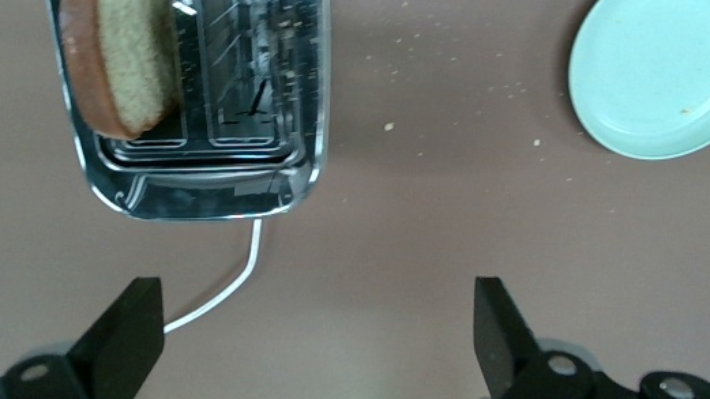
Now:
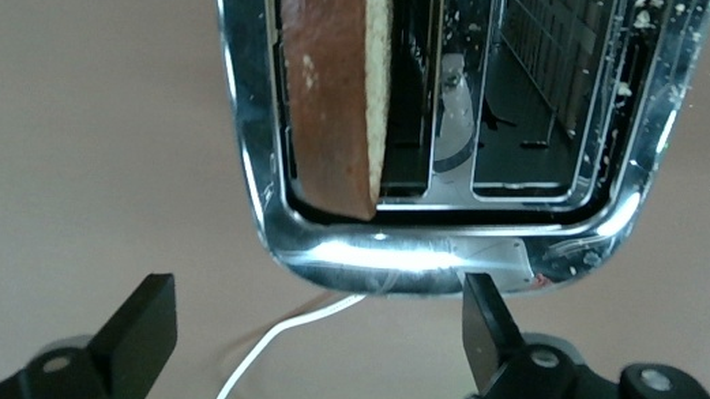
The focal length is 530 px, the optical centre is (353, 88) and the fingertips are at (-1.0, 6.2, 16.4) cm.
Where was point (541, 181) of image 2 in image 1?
[259, 136]
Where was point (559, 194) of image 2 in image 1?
[273, 146]
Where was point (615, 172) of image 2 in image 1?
[296, 125]
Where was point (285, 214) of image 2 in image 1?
[101, 163]
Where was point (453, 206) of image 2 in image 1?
[203, 151]
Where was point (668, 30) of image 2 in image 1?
[297, 36]
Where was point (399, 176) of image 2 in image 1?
[168, 132]
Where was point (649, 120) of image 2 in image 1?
[303, 89]
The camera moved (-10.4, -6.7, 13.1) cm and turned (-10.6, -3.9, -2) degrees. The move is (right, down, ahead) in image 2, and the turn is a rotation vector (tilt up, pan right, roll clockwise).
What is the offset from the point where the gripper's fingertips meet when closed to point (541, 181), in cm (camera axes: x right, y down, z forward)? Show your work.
In image 1: (259, 136)
Lens distortion: small
Without the rotation = (259, 136) rotated by (10.6, 3.9, 2) degrees = (296, 35)
Shift in x = 296 − 541 = -245 px
Pixels from centre = 296 − 353 = -57 px
Depth = (focal length × move right − pixels from centre × move ahead) ÷ shift = (530 × (-10.4) − (-57) × 13.1) ÷ (-245) = (-5512 − (-746.7)) ÷ (-245) = -4765.3 ÷ (-245) = 19.5 cm
Right of the camera = (x − centre x) × depth ÷ focal length = (541 − 353) × 19.5 ÷ 530 = 6.9 cm
Down from the camera = (y − centre y) × depth ÷ focal length = (181 − 88) × 19.5 ÷ 530 = 3.4 cm
Offset = (right, down, depth) − fingertips = (6.9, 3.4, 19.5) − (-1.0, 6.2, 16.4) = (7.9, -2.8, 3.1) cm
If I closed now, would that point be between the fingertips? no
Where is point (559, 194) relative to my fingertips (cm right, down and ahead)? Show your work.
In image 1: (273, 146)
Lens distortion: small
Without the rotation = (273, 146) rotated by (10.6, 3.9, 2) degrees = (310, 45)
Shift in x = 310 − 559 = -249 px
Pixels from centre = 310 − 353 = -43 px
Depth = (focal length × move right − pixels from centre × move ahead) ÷ shift = (530 × (-10.4) − (-43) × 13.1) ÷ (-249) = (-5512 − (-563.3)) ÷ (-249) = -4948.7 ÷ (-249) = 19.9 cm
Right of the camera = (x − centre x) × depth ÷ focal length = (559 − 353) × 19.9 ÷ 530 = 7.7 cm
Down from the camera = (y − centre y) × depth ÷ focal length = (194 − 88) × 19.9 ÷ 530 = 4.0 cm
Offset = (right, down, depth) − fingertips = (7.7, 4.0, 19.9) − (-1.0, 6.2, 16.4) = (8.7, -2.2, 3.5) cm
If I closed now, would that point be between the fingertips? no
